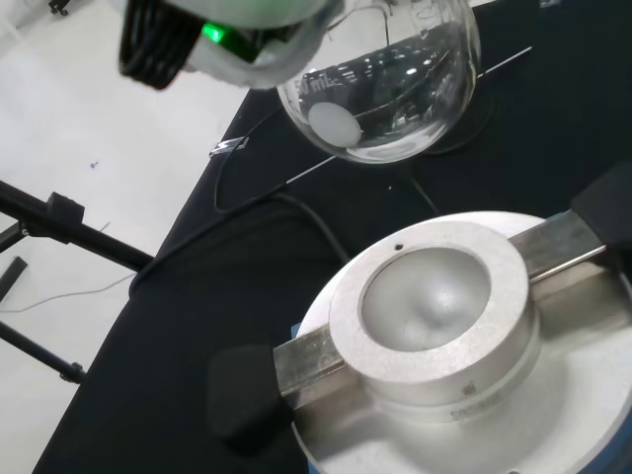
**Question:** I'd like the distance from the camera to point (x=381, y=274). I need it in metres.
**Answer:** 0.249

**Question:** hey which is further back, point (x=174, y=421) or point (x=556, y=284)
**Answer:** point (x=174, y=421)

**Question:** How far do you reckon point (x=174, y=421) is from point (x=509, y=386), in metres?
**Answer:** 0.259

